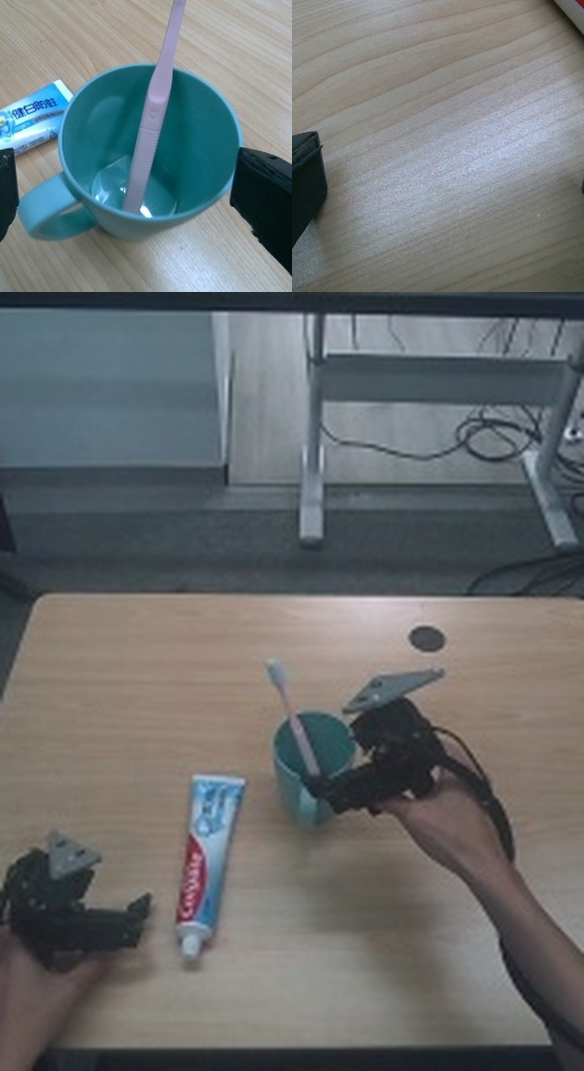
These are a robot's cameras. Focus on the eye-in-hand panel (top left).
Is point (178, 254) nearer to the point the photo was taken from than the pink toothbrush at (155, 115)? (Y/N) N
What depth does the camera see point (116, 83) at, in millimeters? Roughly 150 millimeters.
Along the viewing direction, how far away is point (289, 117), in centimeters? Around 27.0 centimeters.
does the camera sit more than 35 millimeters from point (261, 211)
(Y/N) Y
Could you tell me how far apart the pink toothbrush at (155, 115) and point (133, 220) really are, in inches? I'd say 2.5 inches.
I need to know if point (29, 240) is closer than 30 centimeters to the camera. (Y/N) Y
